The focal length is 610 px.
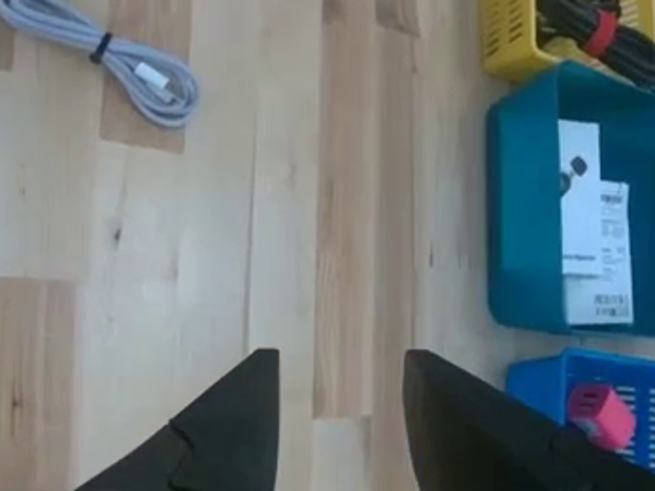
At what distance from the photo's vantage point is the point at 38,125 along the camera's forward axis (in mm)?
295

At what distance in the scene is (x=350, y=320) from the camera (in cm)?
38.5

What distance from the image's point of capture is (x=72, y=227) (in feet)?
0.98

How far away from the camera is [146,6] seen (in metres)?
0.34

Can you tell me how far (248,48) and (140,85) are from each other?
0.08 m

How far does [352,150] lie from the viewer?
0.40m

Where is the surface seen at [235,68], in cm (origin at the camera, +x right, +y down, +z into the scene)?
(-5.5, -10.3, 36.1)

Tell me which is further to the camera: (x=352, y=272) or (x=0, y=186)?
(x=352, y=272)

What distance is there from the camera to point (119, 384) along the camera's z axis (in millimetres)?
301

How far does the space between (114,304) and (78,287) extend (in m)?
0.02

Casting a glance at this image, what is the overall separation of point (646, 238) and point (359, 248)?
1.052ft

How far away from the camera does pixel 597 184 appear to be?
0.48 metres

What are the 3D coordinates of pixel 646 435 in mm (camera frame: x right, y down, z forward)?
(249, 149, 491)

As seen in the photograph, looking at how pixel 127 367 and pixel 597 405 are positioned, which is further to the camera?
pixel 597 405

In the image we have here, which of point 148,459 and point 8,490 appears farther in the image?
point 8,490

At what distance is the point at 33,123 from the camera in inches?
11.57

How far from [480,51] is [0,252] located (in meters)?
0.37
